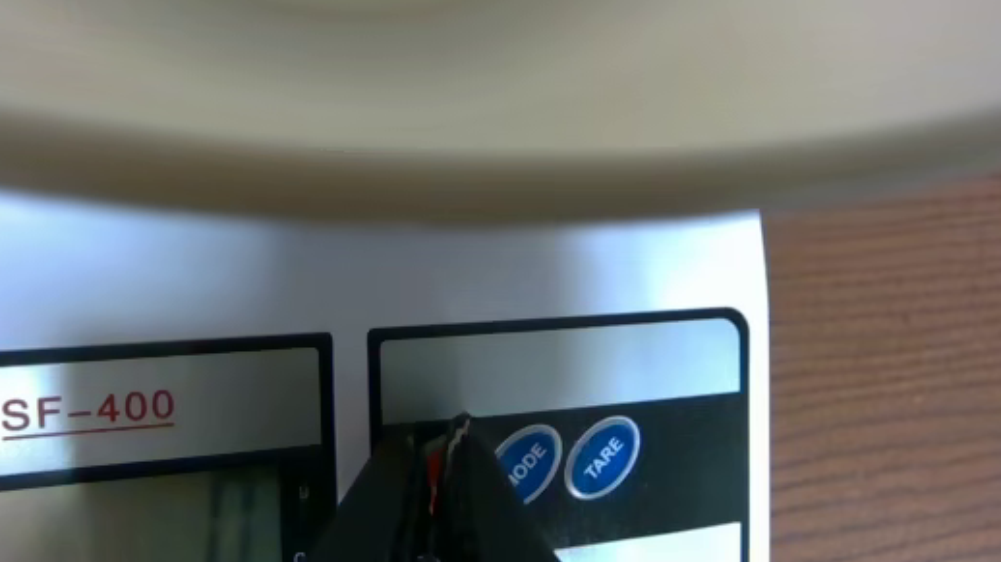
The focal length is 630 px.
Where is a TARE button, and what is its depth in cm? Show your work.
Location: (600, 462)
Opposite edges: (570, 490), (634, 425)
Apparent size = sqrt((634 - 570)^2 + (490 - 425)^2) = 91 px
Real size ≈ 1.5 cm
Distance = focal length * real size / apparent size = 630 * 1.5 / 91 = 10.4 cm
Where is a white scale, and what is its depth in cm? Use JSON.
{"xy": [124, 460], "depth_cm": 8.9}
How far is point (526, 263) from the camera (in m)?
0.103
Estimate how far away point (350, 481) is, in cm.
9.6
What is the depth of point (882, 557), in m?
0.137
